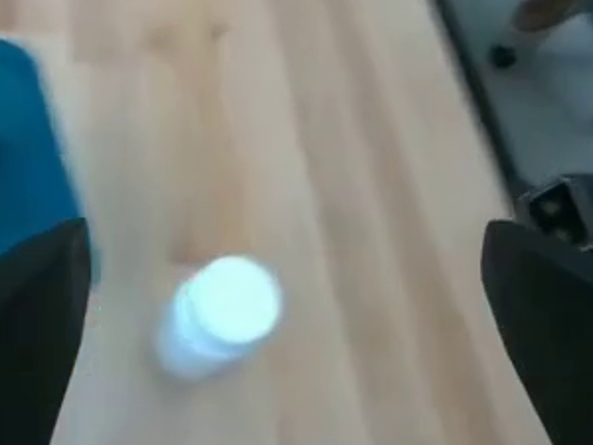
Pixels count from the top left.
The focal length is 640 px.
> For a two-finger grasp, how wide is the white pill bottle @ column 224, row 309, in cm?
3.8 cm
